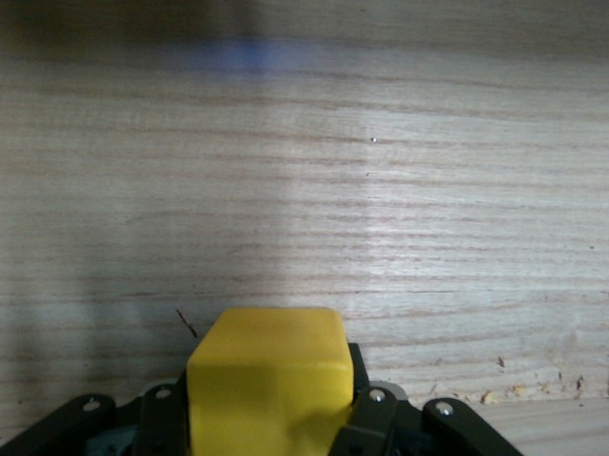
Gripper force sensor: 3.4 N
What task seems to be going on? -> The gripper seems to be grasping or holding a yellow block.
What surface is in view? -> It's a light wooden surface with visible grain.
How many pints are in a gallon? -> 8 pints
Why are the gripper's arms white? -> They aren't white; they're black.
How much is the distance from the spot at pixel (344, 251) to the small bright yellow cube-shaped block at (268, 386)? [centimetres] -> About 6.6 centimeters
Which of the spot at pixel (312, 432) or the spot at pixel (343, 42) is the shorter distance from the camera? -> The spot at pixel (312, 432)
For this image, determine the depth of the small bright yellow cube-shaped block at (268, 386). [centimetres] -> About 10.8 centimeters
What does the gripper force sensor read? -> The gripper force sensor reads 3.4 N.
